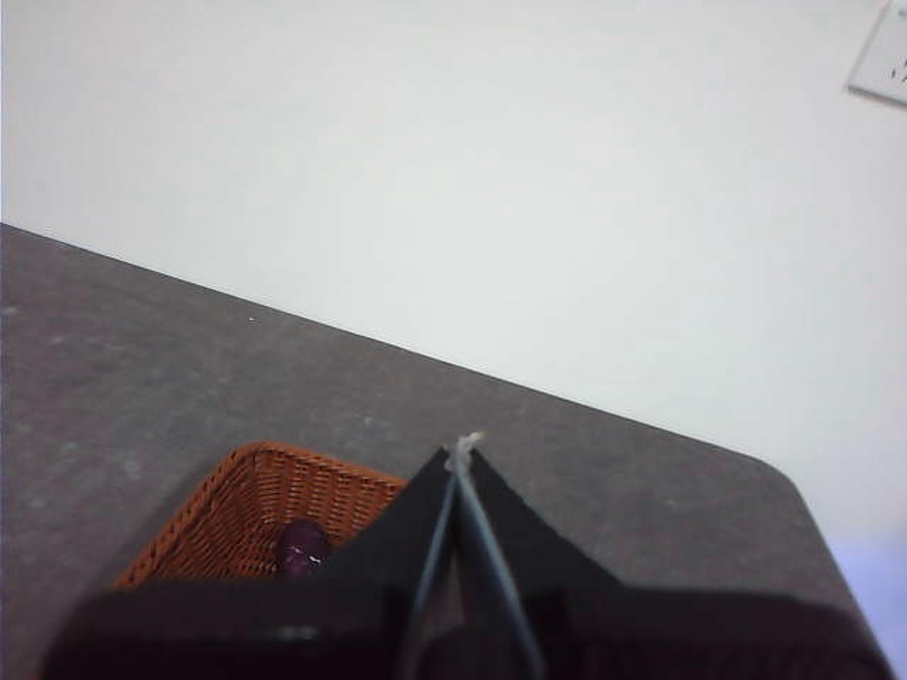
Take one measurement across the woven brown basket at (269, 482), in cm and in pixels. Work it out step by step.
Real span ≈ 18.5 cm
Opposite edges: (129, 566), (359, 466)
Span in the image = √((359 − 129)² + (566 − 466)²) = 251 px
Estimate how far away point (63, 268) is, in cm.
83.2
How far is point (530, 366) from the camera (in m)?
0.873
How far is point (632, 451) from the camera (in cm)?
80.8
